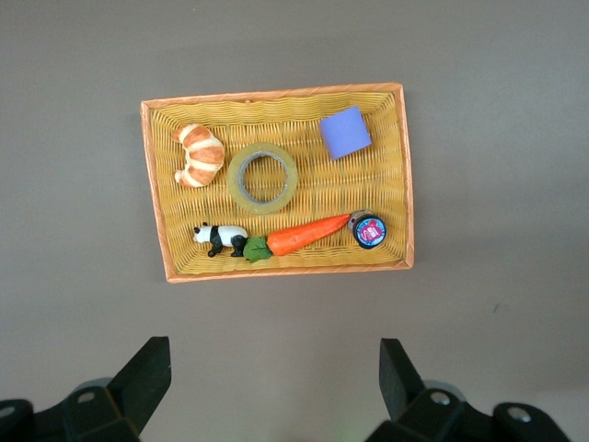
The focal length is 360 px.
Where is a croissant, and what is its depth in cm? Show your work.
Location: (205, 152)
Edges: (196, 123), (201, 186)
Apparent size = √((201 - 196)² + (186 - 123)²) = 63 px
Real size ≈ 9.7 cm
Depth = focal length · real size / apparent size = 360 · 9.7 / 63 = 55.4 cm
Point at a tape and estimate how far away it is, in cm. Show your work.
Location: (254, 151)
Edges: (262, 143), (262, 214)
Apparent size = 214 - 143 = 71 px
Real size ≈ 11.5 cm
Depth = focal length · real size / apparent size = 360 · 11.5 / 71 = 58.3 cm
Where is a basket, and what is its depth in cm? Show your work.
Location: (371, 179)
Edges: (152, 192), (411, 174)
Apparent size = √((411 - 152)² + (192 - 174)²) = 260 px
Real size ≈ 39.5 cm
Depth = focal length · real size / apparent size = 360 · 39.5 / 260 = 54.7 cm
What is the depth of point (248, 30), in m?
0.572
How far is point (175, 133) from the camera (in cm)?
56.5
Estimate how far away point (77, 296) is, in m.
0.631
